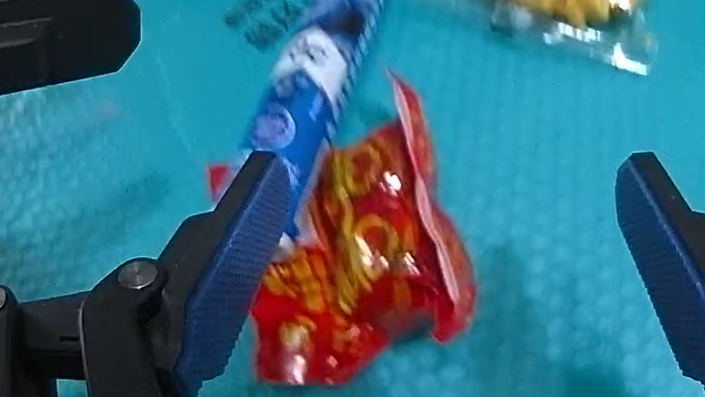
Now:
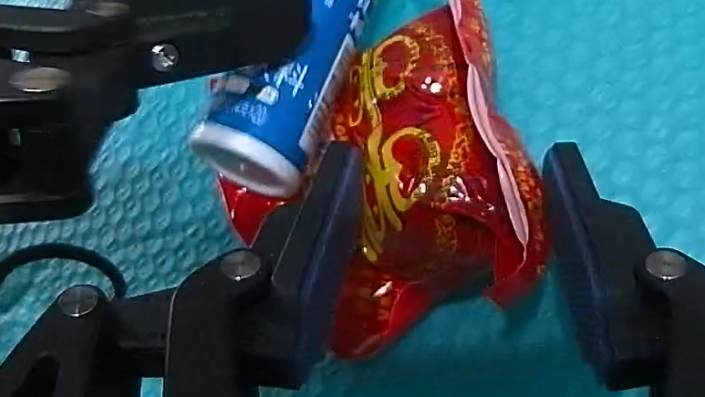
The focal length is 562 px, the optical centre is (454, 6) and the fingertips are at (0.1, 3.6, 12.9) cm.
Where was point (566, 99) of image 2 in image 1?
[496, 184]
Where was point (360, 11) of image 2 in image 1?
[334, 121]
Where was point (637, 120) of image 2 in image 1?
[548, 202]
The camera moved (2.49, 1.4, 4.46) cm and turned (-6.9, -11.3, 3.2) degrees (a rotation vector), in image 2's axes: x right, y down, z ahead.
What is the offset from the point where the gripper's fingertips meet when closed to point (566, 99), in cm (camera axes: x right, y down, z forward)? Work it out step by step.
Same point in image 1: (496, 184)
Lens distortion: small
With the camera's turn undone = (496, 184) rotated by (6.9, 11.3, -3.2) degrees = (616, 111)
Parallax in x = 616 - 566 = 50 px
Pixels from centre = 616 - 454 = 162 px
Depth = (focal length * move right - pixels from centre * move ahead) / parallax = (562 * 2.49 - 162 * 4.46) / 50 = (1399.38 - 722.52) / 50 = 676.86 / 50 = 13.5 cm
Right of the camera = (x - centre x) * depth / focal length = (566 - 454) * 13.5 / 562 = 2.7 cm
Down from the camera = (y - centre y) * depth / focal length = (99 - 6) * 13.5 / 562 = 2.2 cm
From the fingertips = (right, down, depth) - fingertips = (2.7, 2.2, 13.5) - (0.1, 3.6, 12.9) = (2.6, -1.4, 0.6) cm
Would closing now pinch that exact spot? maybe
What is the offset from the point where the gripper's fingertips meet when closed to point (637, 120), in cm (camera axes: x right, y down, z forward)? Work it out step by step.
Same point in image 1: (548, 202)
Lens distortion: small
With the camera's turn undone = (548, 202) rotated by (6.9, 11.3, -3.2) degrees = (671, 129)
Parallax in x = 671 - 637 = 34 px
Pixels from centre = 671 - 454 = 217 px
Depth = (focal length * move right - pixels from centre * move ahead) / parallax = (562 * 2.49 - 217 * 4.46) / 34 = (1399.38 - 967.82) / 34 = 431.56 / 34 = 12.7 cm
Right of the camera: about 4.3 cm
Down from the camera: about 2.7 cm
From the fingertips = (right, down, depth) - fingertips = (4.3, 2.7, 12.7) - (0.1, 3.6, 12.9) = (4.2, -0.9, -0.2) cm
Would closing now pinch that exact spot? maybe
